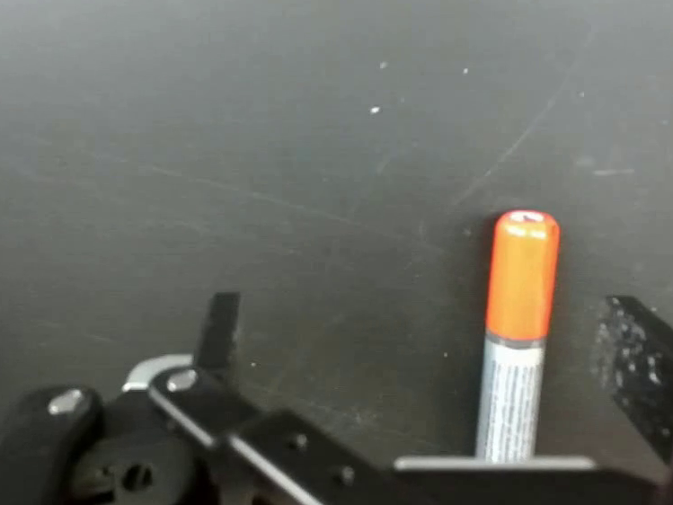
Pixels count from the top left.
Please tell me whether the point at (431, 429) or the point at (319, 50) is farther from the camera. Answer in a sentence.

The point at (431, 429), it's more distant.

Please tell me whether the point at (169, 462) or the marker @ (517, 344) is farther from the camera. Answer in a sentence.

The marker @ (517, 344), it's more distant.

Please tell me whether the point at (204, 447) or the point at (645, 77) is farther from the camera. Answer in a sentence.

The point at (645, 77), it's more distant.

What distance is there between the point at (169, 462) and the marker @ (517, 344) (cm)? Tell me briefly.

Best guess: 11.8 cm.

Is the separation between the point at (71, 22) and the camera under 28 cm? Answer yes or no.

Yes.

Quick one: depth of the point at (234, 72) (cm)? Answer in a sentence.

It's 19.8 cm away.

